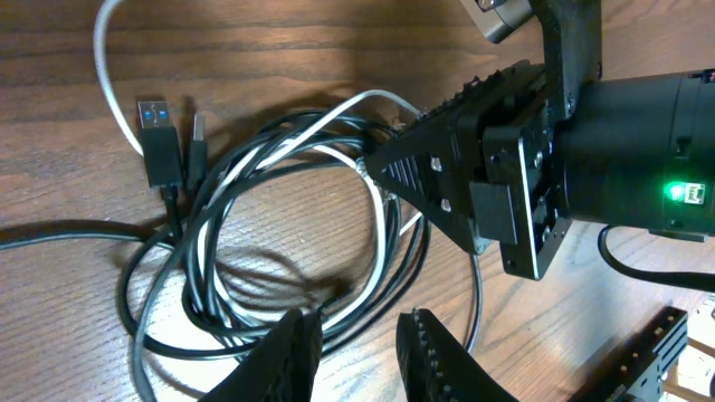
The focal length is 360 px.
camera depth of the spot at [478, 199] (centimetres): 14
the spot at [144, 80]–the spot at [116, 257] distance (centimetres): 8
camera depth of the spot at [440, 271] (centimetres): 28
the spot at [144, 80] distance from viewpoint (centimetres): 16
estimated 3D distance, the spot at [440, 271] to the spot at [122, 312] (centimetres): 20
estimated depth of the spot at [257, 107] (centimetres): 19
